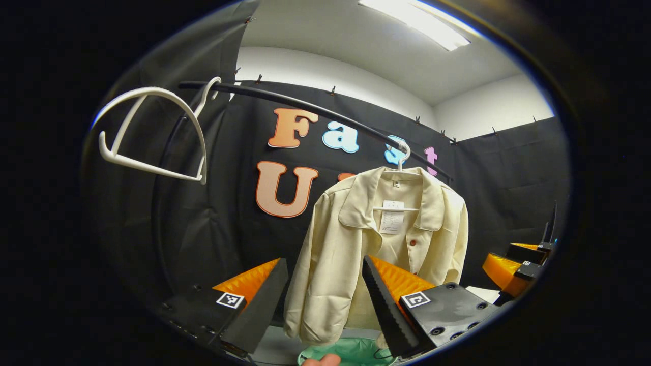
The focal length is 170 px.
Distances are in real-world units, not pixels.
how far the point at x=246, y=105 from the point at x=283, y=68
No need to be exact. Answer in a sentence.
The point at x=246, y=105 and the point at x=283, y=68 sit about 0.83 meters from each other.
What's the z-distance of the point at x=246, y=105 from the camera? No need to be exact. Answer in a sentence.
The point at x=246, y=105 is at a depth of 0.89 meters.
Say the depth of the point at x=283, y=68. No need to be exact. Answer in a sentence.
The z-distance from the camera to the point at x=283, y=68 is 1.22 meters.
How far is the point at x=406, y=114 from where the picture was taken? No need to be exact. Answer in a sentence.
The distance from the camera to the point at x=406, y=114 comes out to 1.67 meters.
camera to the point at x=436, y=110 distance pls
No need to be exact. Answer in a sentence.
The distance between the lens and the point at x=436, y=110 is 1.96 meters.
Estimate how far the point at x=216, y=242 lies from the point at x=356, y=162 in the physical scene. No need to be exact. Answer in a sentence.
The real-world distance between the point at x=356, y=162 and the point at x=216, y=242 is approximately 0.98 meters.
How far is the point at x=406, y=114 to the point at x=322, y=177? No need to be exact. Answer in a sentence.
The actual distance between the point at x=406, y=114 and the point at x=322, y=177 is close to 1.58 meters.
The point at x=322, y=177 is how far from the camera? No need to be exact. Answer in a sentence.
The point at x=322, y=177 sits 0.93 meters from the camera.
